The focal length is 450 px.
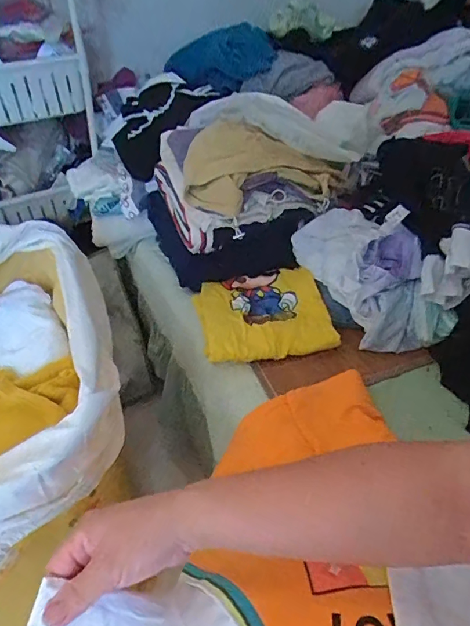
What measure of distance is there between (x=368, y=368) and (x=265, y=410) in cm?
19.4

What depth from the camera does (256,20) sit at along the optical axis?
4.685ft

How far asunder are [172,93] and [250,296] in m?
0.527

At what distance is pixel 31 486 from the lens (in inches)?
17.11

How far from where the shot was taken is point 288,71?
1159mm

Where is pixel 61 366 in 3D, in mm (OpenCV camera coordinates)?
(-250, 77, 653)

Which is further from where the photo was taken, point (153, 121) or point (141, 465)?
point (141, 465)

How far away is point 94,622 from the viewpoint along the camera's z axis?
0.330 m

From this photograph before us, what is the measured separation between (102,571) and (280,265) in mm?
587

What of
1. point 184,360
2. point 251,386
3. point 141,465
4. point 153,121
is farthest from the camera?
point 141,465

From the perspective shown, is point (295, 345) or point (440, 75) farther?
point (440, 75)

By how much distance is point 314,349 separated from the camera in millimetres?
721

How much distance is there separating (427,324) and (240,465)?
1.171 feet

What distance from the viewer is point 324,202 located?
30.46 inches

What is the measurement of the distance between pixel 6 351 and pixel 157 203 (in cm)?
37.4

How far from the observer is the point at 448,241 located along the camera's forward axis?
2.146 feet

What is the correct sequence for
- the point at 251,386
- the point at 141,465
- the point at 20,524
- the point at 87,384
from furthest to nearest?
the point at 141,465
the point at 251,386
the point at 87,384
the point at 20,524

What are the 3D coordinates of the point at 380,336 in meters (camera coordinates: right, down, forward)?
(0.229, 0.037, 0.713)

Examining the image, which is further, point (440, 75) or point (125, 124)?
point (440, 75)

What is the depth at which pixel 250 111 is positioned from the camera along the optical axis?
2.632 feet

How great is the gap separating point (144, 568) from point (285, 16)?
56.70 inches

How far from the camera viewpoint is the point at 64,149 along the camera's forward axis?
121.0cm

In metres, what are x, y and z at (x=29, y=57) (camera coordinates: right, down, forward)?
(-0.419, -0.522, 0.921)
